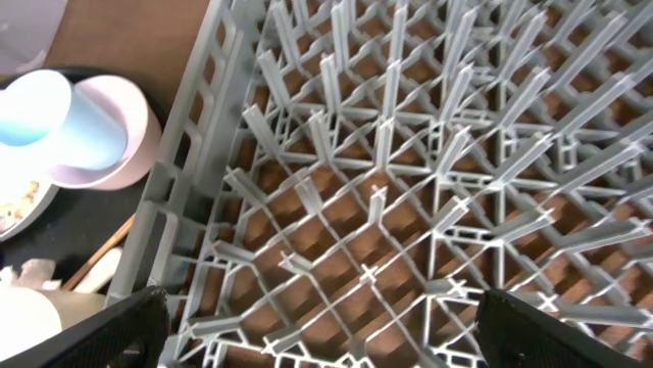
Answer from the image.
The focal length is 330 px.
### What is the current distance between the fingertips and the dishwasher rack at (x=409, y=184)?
9.2in

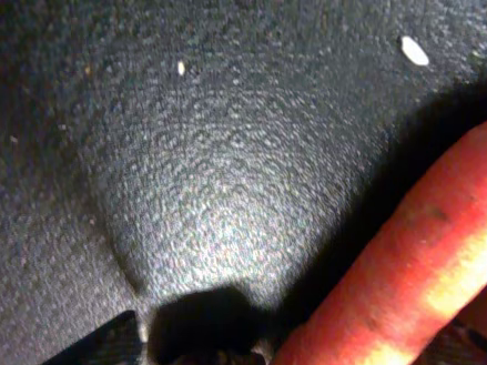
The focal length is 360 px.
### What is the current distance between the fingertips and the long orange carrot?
1.8in

